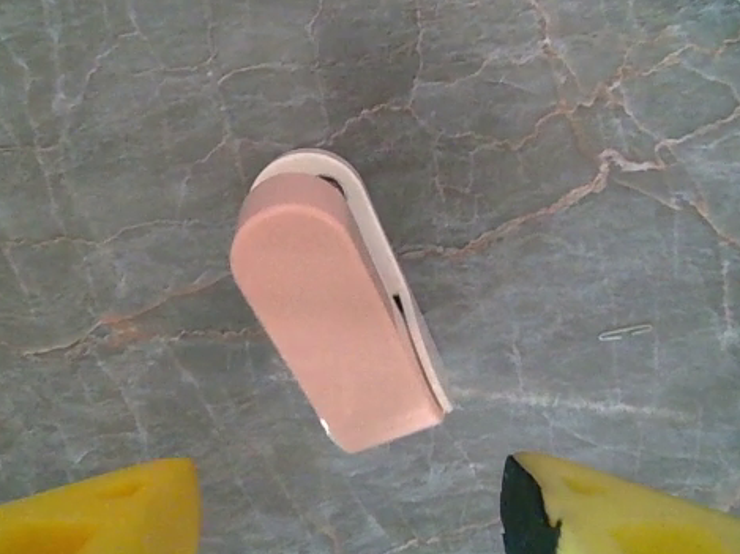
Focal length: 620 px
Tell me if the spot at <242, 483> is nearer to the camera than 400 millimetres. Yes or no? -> yes
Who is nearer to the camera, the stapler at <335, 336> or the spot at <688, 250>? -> the stapler at <335, 336>
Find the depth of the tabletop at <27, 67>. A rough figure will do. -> 133 millimetres
